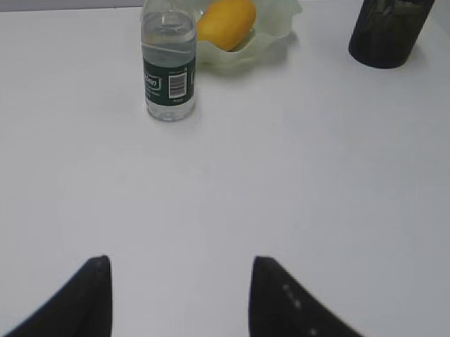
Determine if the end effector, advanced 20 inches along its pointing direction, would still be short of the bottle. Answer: no
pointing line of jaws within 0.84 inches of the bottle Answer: no
